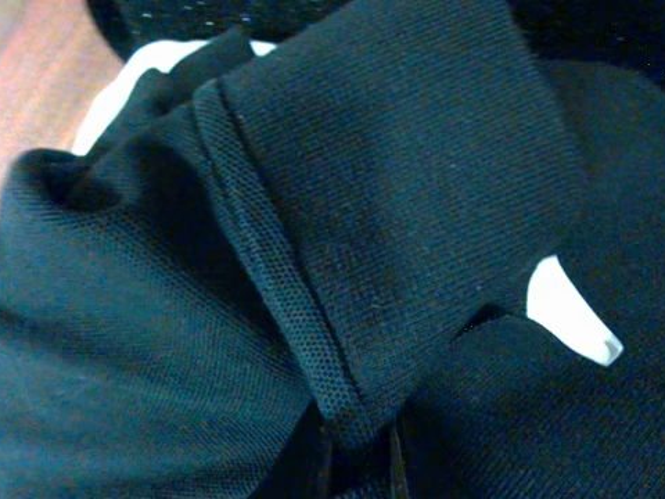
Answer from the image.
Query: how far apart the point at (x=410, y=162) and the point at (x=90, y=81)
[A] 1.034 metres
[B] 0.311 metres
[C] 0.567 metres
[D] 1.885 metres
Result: B
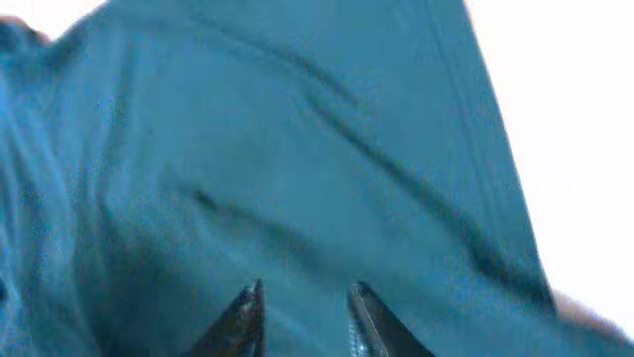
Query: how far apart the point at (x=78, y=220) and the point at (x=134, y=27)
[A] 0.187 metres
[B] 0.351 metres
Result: A
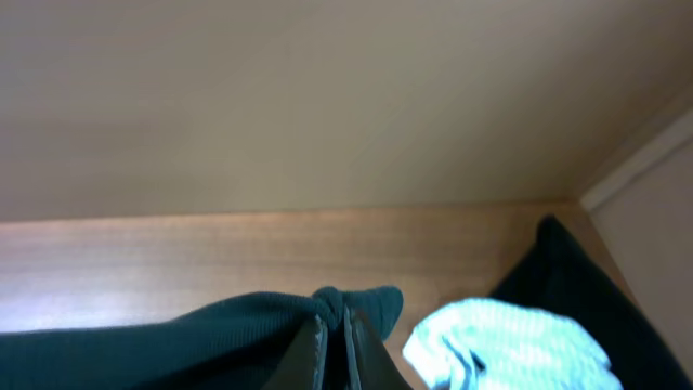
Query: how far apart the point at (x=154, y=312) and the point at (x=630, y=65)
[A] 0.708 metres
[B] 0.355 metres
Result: A
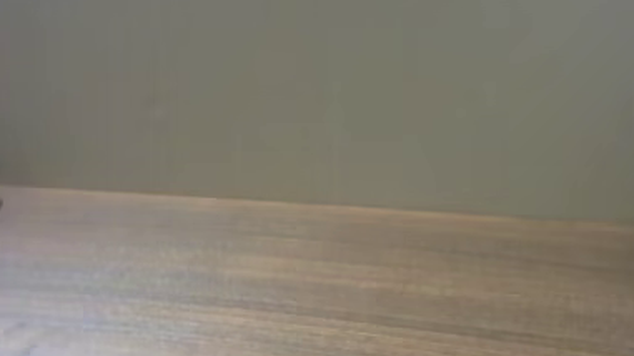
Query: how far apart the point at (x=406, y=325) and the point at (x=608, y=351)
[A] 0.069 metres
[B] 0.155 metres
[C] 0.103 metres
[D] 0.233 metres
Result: B
